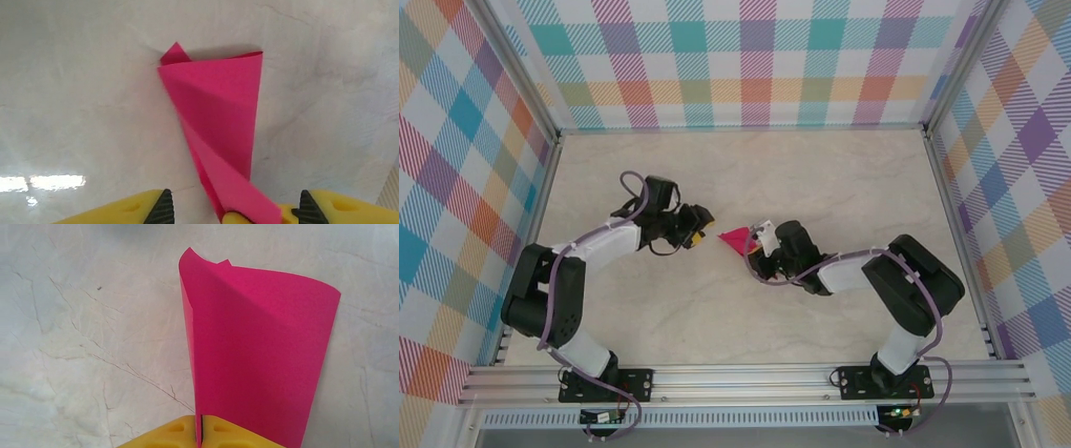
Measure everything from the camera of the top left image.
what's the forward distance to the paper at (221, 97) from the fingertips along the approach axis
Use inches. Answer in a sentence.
The axial distance from the jaws to the paper at (221, 97) is 4.2in.
